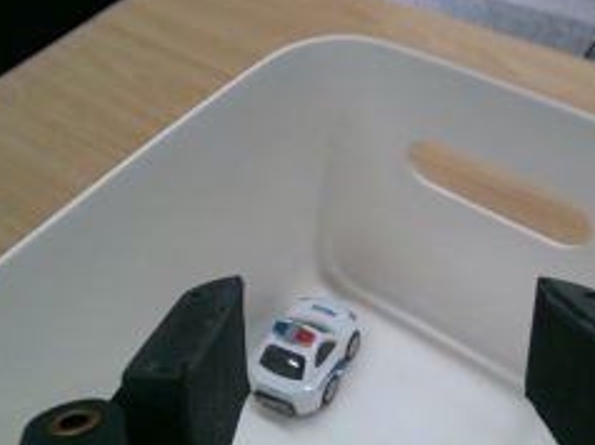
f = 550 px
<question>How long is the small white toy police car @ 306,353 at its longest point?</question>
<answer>Around 6.3 centimeters.</answer>
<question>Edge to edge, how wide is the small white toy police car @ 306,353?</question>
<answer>Around 4.2 centimeters.</answer>
